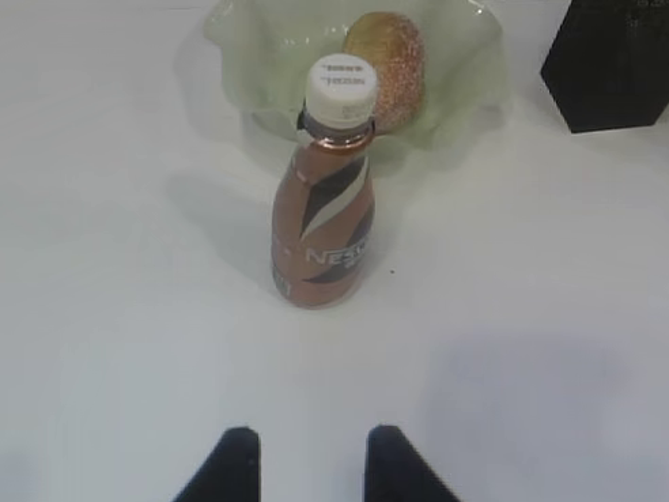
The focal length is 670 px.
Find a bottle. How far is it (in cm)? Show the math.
Location: (324, 199)
Edge pixels: (288, 172), (371, 190)
Size in the image = √((371 − 288)² + (190 − 172)²) = 85 px
Physical size ≈ 4.5 cm
Depth = focal length × physical size ÷ size in the image = 670 × 4.5 ÷ 85 = 35.5 cm
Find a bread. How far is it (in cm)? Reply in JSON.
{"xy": [385, 38], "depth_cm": 47.1}
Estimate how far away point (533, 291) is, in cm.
44.2
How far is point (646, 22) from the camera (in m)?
0.440
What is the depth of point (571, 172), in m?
0.501
